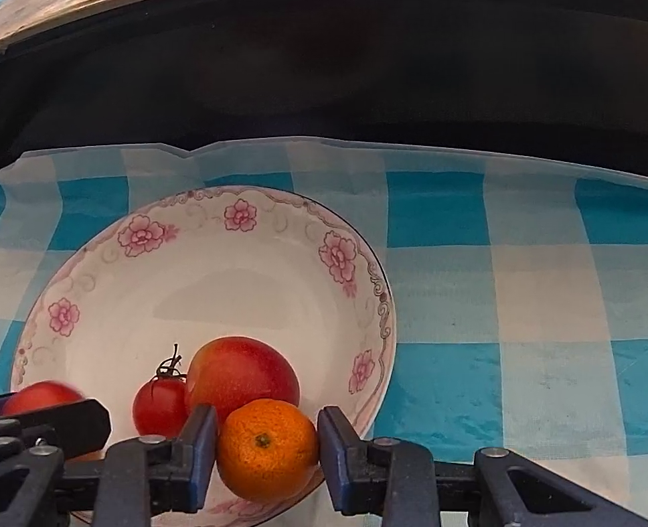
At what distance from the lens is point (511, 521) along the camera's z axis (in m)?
0.06

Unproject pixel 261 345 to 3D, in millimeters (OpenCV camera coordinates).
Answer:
(-24, 32, 191)

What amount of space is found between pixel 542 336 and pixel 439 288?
0.06 meters

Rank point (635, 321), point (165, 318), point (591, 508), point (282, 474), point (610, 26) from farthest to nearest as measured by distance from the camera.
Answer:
point (165, 318) → point (635, 321) → point (610, 26) → point (282, 474) → point (591, 508)

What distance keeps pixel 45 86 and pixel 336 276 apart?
0.21 meters

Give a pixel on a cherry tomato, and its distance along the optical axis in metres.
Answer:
[160, 406], 0.193 metres

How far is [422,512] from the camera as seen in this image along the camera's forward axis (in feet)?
0.23

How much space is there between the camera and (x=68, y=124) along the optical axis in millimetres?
288

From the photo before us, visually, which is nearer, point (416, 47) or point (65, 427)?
point (65, 427)

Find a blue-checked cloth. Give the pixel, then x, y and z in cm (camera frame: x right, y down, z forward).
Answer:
[526,305], at (10.0, 1.9, 23.0)

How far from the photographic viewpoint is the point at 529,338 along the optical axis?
21.9 centimetres

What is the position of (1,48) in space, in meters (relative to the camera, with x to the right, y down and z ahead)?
(-0.175, -0.126, 0.218)

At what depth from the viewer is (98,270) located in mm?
256

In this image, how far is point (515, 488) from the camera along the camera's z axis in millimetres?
75

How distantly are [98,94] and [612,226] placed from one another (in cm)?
30.8

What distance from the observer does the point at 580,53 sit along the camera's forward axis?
207 mm

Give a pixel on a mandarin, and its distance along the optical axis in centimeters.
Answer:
(267, 459), 12.4 centimeters

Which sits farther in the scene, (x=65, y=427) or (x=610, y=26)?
(x=610, y=26)

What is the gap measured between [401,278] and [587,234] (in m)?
0.11

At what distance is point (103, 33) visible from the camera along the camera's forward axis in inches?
8.80
